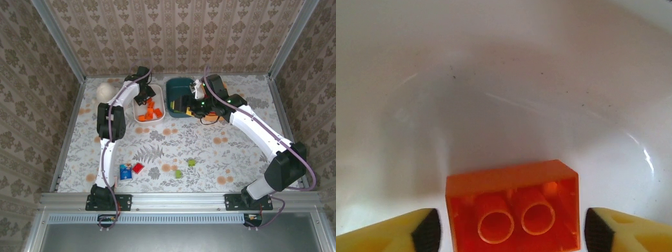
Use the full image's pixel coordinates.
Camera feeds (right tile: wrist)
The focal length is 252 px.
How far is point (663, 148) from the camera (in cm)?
12.2
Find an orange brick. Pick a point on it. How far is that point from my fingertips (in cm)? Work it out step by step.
Where the fingertips would meet: at (512, 219), depth ≈ 9.4 cm
Orange brick: at (515, 220), depth ≈ 9.2 cm
Forward = object depth - fingertip depth = 9.2 - 9.4 = -0.2 cm
Right of the fingertips ≈ 0.1 cm
Down from the fingertips ≈ 0.0 cm
Distance = sqrt(forward^2 + right^2 + down^2) = sqrt((-0.2)^2 + 0.1^2 + 0.0^2) = 0.2 cm
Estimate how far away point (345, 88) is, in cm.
9.2
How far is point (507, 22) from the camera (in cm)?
9.9
